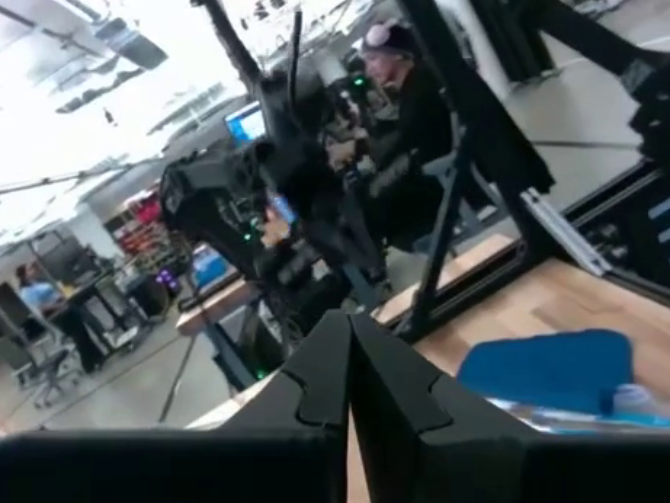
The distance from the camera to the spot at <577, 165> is 3.06m.
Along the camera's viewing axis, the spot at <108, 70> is 4.73m out.
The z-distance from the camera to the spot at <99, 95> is 4.79m.
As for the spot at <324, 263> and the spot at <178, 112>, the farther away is the spot at <178, 112>.
